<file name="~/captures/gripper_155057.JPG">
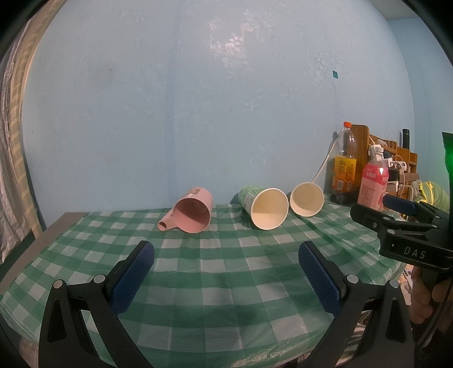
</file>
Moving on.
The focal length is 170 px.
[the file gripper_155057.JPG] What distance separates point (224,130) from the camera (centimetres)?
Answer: 43.4 centimetres
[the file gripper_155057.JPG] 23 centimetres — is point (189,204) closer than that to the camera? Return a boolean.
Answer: false
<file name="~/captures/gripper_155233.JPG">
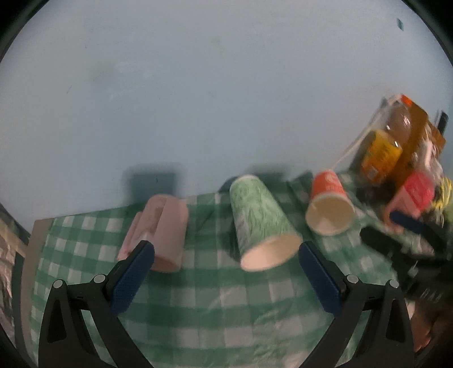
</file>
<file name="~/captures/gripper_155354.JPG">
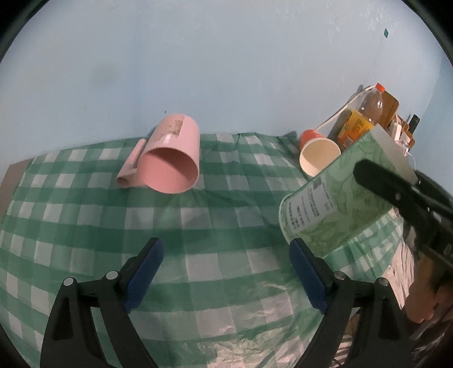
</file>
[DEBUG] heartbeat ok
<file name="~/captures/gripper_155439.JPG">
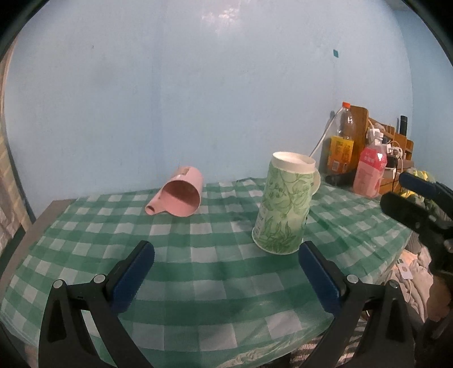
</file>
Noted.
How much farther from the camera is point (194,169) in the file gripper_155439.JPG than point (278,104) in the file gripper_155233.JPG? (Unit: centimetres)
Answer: 12.9 centimetres
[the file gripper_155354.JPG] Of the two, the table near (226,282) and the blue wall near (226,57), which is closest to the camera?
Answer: the table
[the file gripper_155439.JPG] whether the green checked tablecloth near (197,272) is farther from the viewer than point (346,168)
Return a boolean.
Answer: false
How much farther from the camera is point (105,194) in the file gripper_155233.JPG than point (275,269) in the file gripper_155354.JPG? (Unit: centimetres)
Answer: 8.6 centimetres
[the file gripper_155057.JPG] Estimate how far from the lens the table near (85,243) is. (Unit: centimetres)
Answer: 24.9 centimetres
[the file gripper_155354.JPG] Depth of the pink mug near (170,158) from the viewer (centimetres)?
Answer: 24.9 centimetres
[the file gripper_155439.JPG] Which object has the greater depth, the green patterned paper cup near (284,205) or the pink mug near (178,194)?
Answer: the pink mug
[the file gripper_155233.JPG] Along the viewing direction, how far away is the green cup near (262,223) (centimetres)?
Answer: 20.4 centimetres
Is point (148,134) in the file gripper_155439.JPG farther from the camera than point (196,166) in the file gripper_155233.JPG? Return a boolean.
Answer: true
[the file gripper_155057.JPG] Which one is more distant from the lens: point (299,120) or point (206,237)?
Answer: point (299,120)
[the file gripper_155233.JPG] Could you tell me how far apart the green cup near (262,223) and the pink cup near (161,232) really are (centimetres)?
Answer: 12.3 centimetres
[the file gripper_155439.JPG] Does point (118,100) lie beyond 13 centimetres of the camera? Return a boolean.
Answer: true
